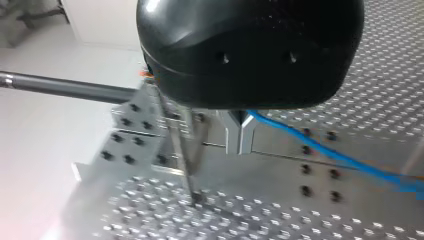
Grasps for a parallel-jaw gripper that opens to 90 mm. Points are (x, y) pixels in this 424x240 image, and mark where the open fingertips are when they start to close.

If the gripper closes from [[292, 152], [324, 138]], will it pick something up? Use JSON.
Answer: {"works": true}

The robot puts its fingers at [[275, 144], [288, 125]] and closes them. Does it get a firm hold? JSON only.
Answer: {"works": false, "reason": "slips"}

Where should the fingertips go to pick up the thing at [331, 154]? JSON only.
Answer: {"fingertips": [[330, 166], [338, 149]]}

